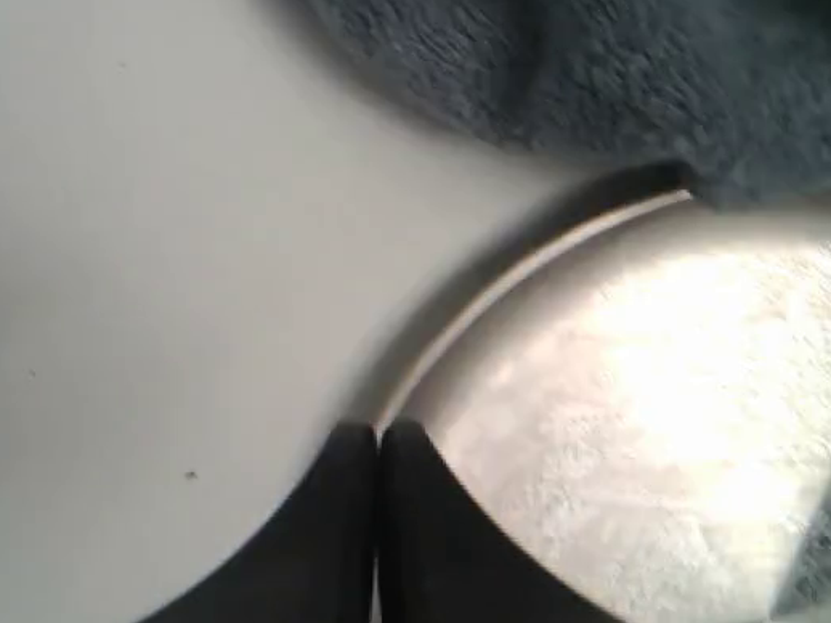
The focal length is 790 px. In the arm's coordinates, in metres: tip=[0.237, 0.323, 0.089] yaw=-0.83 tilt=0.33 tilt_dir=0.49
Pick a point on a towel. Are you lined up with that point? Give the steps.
Towel: pixel (727, 61)
Going straight down, the gripper lands at: (336, 407)
Gap right in the picture ≈ 0.073 m
Gap up in the picture ≈ 0.082 m
Picture right, in the arm's axes = (cos(yaw), sin(yaw)) = (cos(-0.83), sin(-0.83)) = (0.675, -0.738)
Picture up, in the arm's axes = (-sin(yaw), cos(yaw)) = (0.738, 0.675)
Move = gap right * picture right + gap up * picture up = 0.073 * (0.675, -0.738) + 0.082 * (0.738, 0.675) = (0.110, 0.001) m
Target = tip + move = (0.237, 0.323) + (0.110, 0.001) = (0.347, 0.324) m
Distance to move = sqrt(0.110^2 + 0.001^2) = 0.110 m
Lined up (within 0.02 m)? 0.110 >= 0.02, so no
